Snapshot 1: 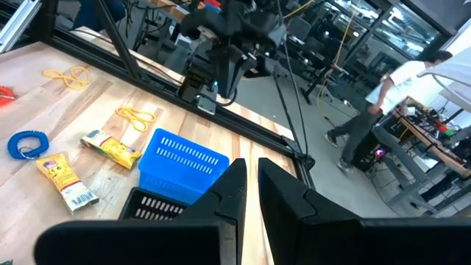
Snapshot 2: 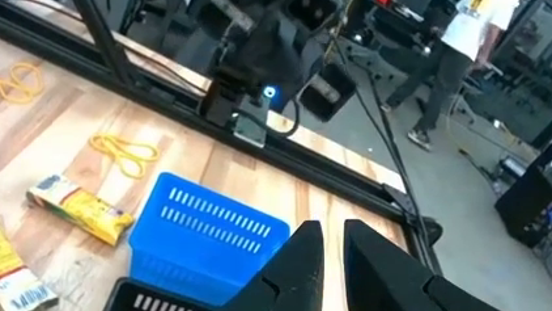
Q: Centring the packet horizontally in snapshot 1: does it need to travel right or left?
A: Right
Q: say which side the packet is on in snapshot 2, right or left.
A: Left
